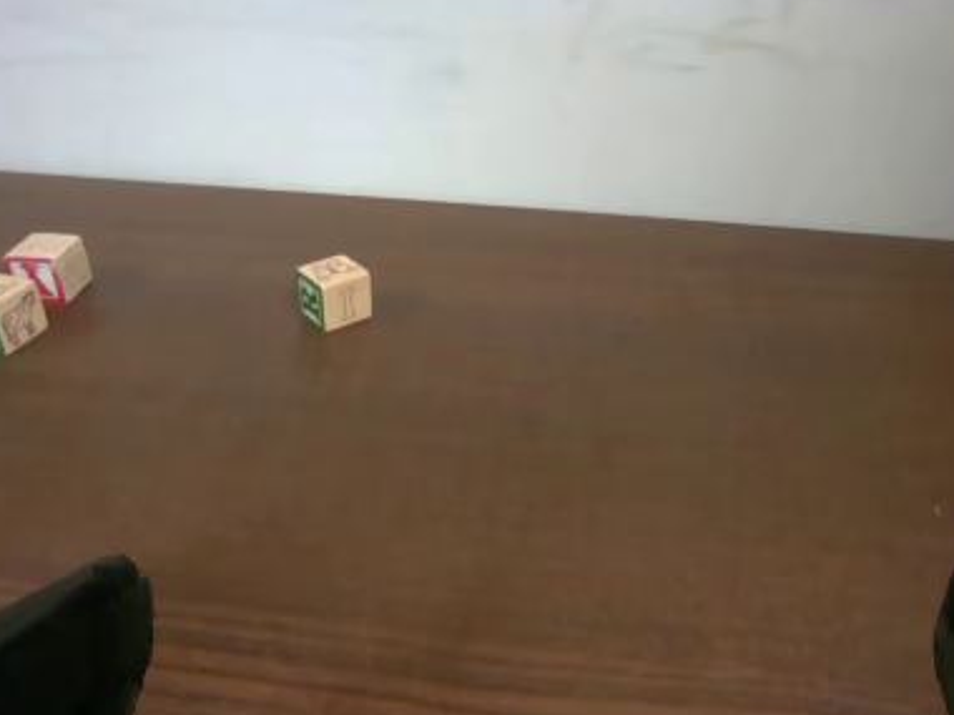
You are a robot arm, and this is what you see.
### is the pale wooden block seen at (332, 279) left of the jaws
yes

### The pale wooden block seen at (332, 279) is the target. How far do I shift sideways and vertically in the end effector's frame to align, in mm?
118 mm left; 105 mm down

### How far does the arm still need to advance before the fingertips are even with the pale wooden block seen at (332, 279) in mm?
approximately 345 mm

